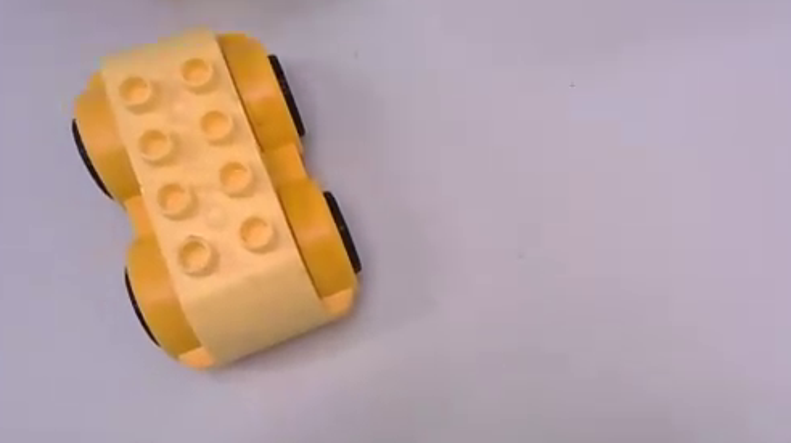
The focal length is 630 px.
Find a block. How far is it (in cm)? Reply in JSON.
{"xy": [243, 260], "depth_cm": 16.2}
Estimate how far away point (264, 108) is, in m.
0.182
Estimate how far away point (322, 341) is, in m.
0.197
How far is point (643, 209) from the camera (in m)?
0.221
